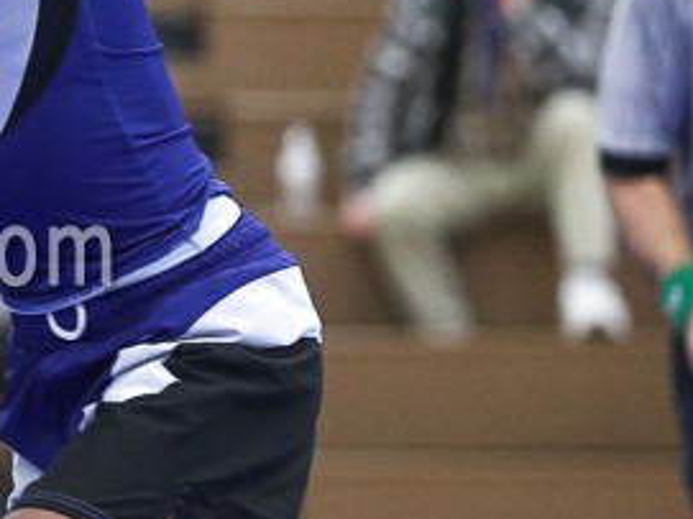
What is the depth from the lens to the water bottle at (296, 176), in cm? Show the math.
Edge pixels: (299, 120), (299, 220)
True size across the line of sight ≈ 27.4 cm
Size in pixels = 220 − 120 = 100 px
Focal length ≈ 5950 px
Depth = focal length × true size / size in pixels = 5950 × 27.4 / 100 = 1630.3 cm
